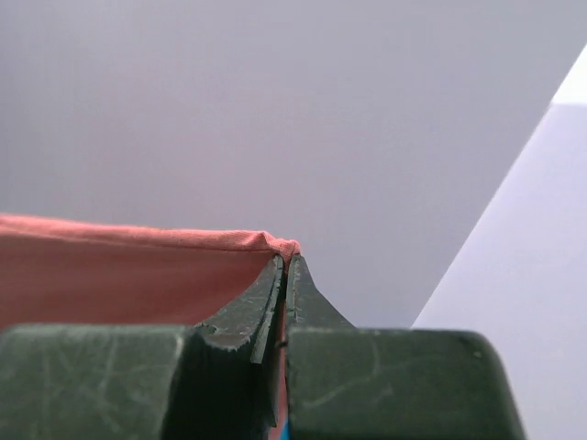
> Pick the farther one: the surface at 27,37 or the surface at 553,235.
The surface at 27,37
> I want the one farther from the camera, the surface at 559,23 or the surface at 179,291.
The surface at 559,23
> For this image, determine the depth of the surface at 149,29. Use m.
0.675 m
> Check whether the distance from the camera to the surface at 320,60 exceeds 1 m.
Nope
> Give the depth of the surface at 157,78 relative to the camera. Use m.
0.703 m
